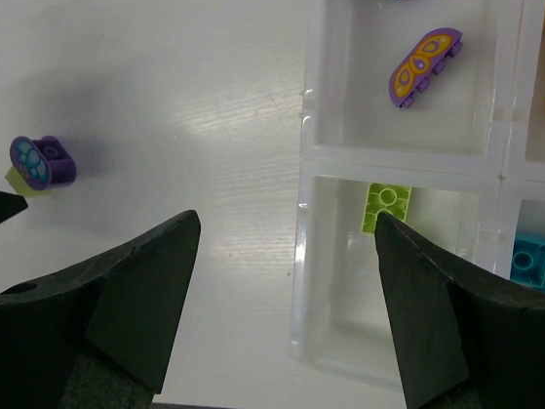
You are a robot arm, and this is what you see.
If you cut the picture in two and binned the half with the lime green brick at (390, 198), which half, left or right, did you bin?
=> right
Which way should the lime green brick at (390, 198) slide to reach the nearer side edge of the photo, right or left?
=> right
